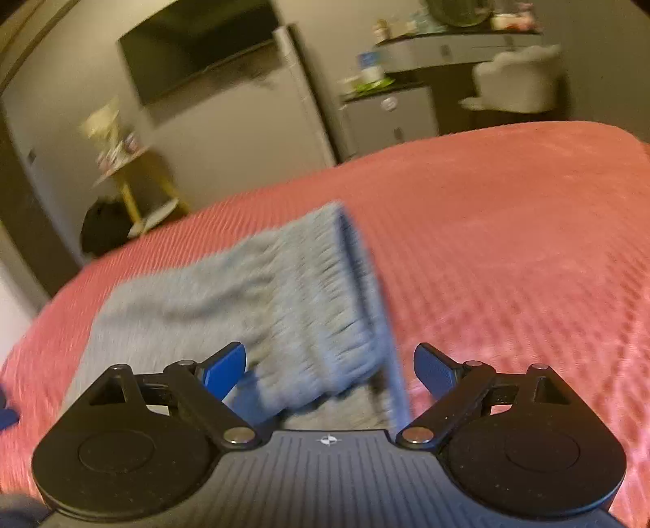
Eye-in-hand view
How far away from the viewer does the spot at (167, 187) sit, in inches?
72.4 in

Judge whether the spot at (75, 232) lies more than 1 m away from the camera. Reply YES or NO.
YES

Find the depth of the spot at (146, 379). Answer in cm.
8.0 cm

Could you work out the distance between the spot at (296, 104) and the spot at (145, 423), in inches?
78.7 in

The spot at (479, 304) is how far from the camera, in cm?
21.2 cm

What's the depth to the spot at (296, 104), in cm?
169.1 cm

